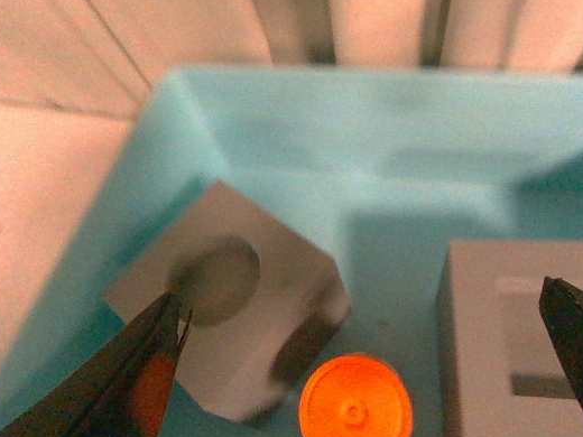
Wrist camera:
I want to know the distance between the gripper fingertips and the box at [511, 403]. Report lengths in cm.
11.9 centimetres
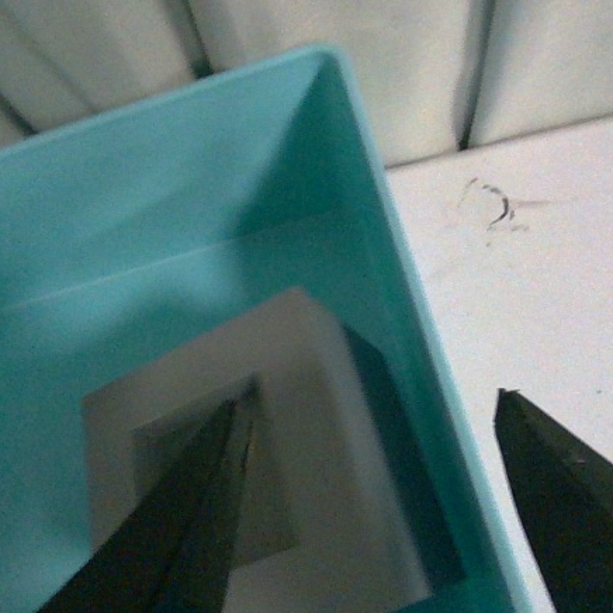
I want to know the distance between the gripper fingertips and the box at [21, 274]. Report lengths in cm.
25.9 centimetres
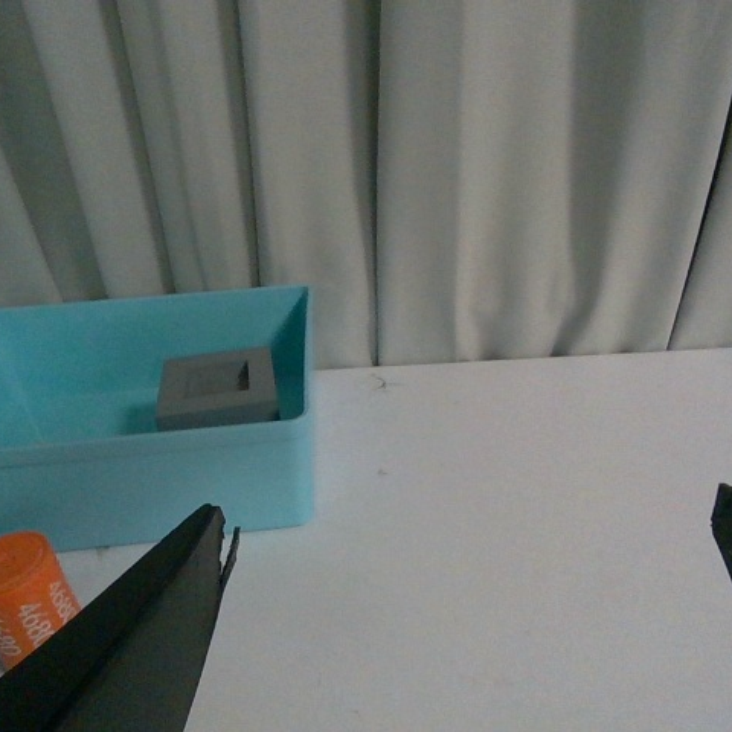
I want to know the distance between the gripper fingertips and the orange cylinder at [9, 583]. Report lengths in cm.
32.1 centimetres
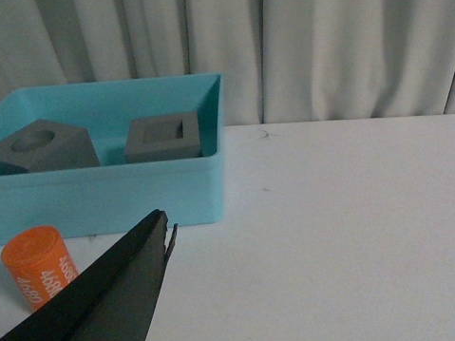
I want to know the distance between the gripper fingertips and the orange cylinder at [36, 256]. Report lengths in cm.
32.0 centimetres
